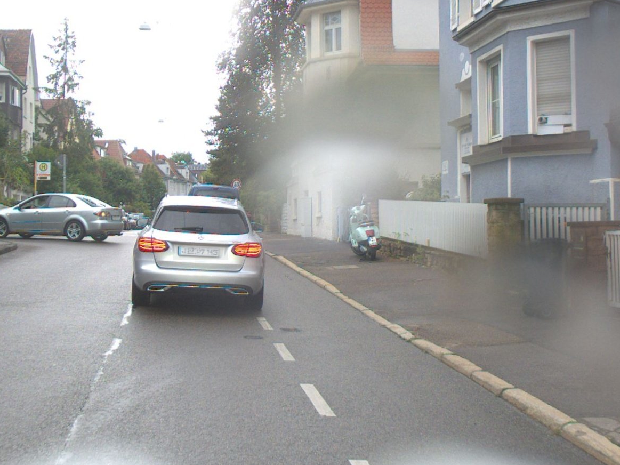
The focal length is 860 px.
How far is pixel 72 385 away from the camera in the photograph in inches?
259

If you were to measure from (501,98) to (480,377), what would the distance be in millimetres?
10364

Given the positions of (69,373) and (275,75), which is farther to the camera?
(275,75)

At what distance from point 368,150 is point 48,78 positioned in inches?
2003

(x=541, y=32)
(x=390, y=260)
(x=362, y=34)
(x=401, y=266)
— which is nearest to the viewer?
(x=541, y=32)

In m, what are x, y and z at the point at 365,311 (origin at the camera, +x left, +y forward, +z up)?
(-0.77, 11.95, -1.03)

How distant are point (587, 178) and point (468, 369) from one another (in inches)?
320

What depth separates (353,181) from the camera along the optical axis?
27.4m

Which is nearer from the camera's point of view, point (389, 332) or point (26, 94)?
point (389, 332)

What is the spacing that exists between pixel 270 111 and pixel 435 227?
24245 mm

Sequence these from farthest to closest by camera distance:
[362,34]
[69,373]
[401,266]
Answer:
[362,34] > [401,266] > [69,373]

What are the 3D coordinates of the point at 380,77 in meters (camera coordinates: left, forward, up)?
(-2.35, 28.87, 4.95)

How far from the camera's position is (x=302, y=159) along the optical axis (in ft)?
112

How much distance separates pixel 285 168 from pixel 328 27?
31.0 ft

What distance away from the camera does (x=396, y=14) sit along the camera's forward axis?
95.1ft

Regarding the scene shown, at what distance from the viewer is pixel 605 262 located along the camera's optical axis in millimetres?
10661

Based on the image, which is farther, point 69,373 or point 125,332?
point 125,332

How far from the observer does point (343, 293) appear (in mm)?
13870

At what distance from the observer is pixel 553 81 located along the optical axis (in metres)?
15.4

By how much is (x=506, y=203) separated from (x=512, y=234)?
18.6 inches

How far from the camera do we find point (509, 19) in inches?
617

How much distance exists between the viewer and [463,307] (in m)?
11.8

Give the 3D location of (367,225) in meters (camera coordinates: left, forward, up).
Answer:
(-1.31, 19.89, 0.15)
